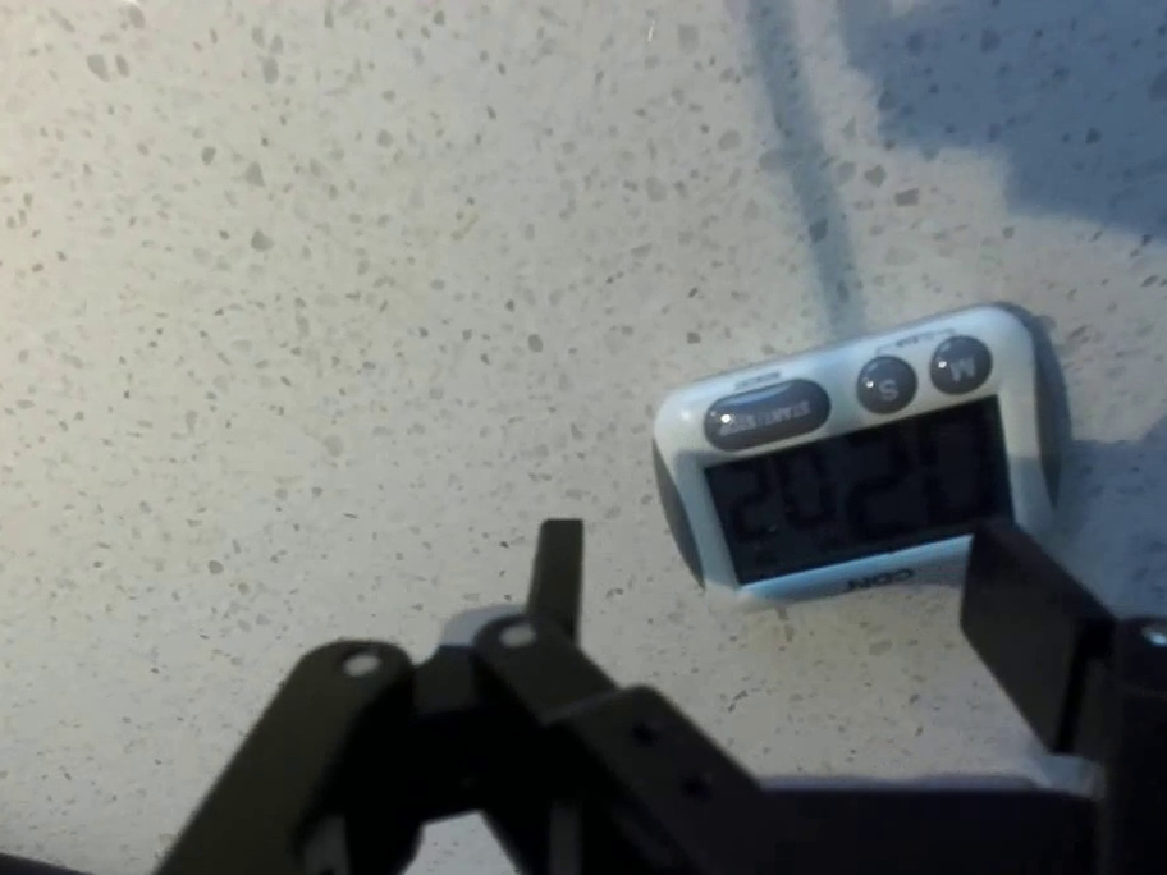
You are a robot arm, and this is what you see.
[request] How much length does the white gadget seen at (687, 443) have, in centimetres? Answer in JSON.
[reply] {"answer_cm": 8.8}
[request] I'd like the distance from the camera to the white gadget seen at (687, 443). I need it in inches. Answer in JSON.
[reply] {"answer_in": 8.1}
